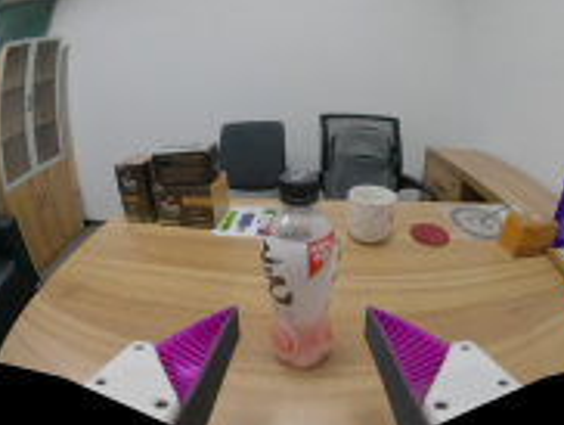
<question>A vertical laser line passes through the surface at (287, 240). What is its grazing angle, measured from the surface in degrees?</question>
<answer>32</answer>
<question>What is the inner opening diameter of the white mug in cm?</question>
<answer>8.2</answer>
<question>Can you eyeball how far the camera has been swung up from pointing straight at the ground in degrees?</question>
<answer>64</answer>
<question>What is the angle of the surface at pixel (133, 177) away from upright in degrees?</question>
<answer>0</answer>
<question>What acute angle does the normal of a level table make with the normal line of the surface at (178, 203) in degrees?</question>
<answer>89</answer>
